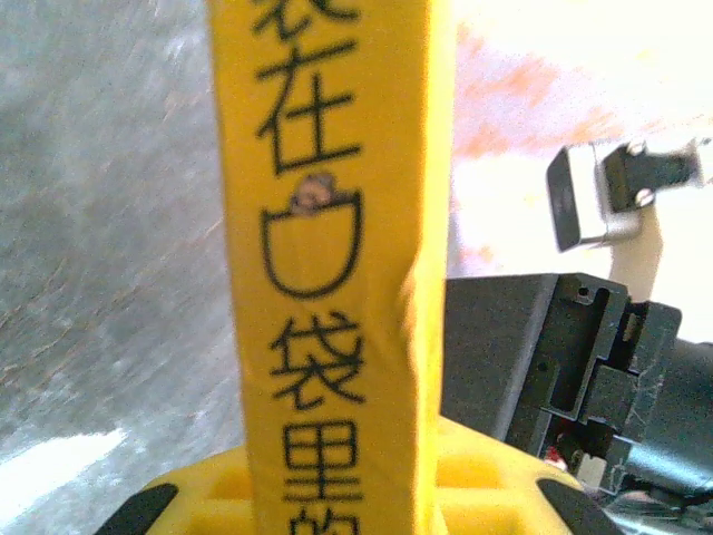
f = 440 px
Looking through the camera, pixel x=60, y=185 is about 184 mm away.
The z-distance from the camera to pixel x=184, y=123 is 233 mm.
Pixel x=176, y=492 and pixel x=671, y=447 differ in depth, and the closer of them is pixel x=176, y=492.
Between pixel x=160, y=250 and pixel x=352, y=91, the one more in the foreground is pixel x=352, y=91.
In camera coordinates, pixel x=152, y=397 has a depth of 221 mm.
